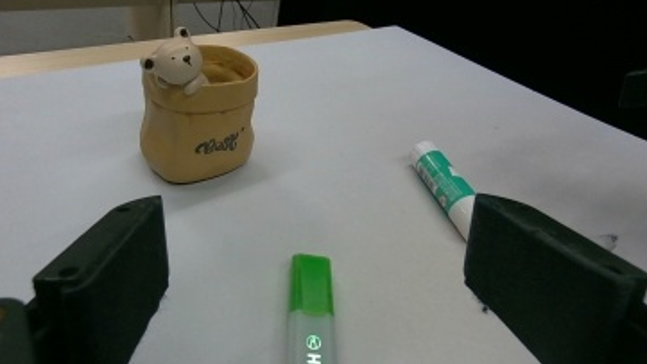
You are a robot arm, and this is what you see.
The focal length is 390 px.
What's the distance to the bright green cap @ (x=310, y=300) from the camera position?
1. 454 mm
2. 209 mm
2.
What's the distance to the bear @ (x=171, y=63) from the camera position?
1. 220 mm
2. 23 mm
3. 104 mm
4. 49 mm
1.
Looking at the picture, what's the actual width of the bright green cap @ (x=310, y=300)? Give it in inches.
0.8 in
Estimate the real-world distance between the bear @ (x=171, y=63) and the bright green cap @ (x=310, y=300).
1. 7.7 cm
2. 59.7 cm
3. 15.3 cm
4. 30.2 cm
3.
